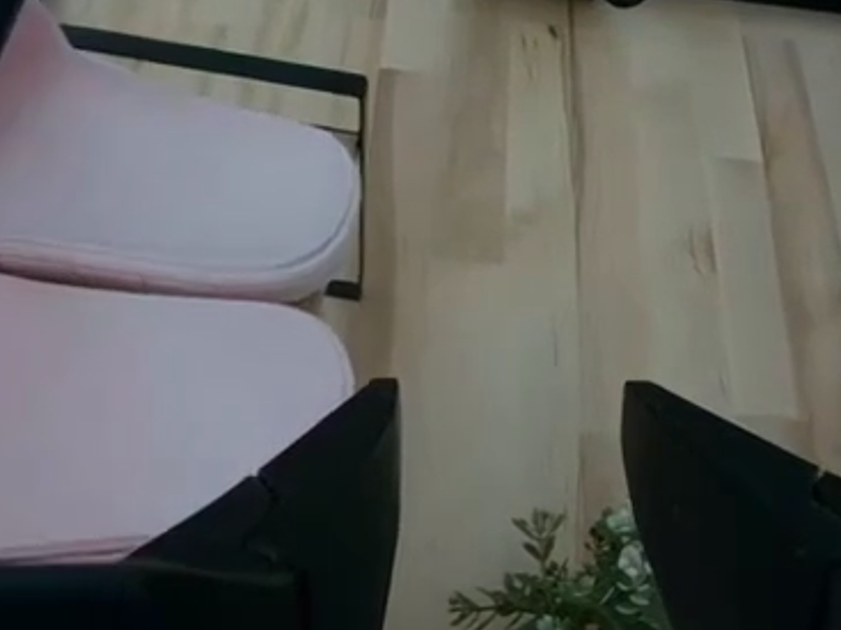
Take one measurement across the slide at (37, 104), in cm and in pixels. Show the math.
True span ≈ 9.1 cm
Opposite edges: (15, 270), (49, 14)
Apparent span = sqrt((49 - 15)^2 + (270 - 14)^2) = 258 px
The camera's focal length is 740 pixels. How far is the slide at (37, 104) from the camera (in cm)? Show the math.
Distance from the camera = focal length * true span / apparent span = 740 * 9.1 / 258 = 26.1 cm
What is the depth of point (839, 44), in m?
0.591
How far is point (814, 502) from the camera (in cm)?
6.7
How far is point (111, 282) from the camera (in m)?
0.250
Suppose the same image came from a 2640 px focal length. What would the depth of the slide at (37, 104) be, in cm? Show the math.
Distance from the camera = focal length * true span / apparent span = 2640 * 9.1 / 258 = 93.1 cm
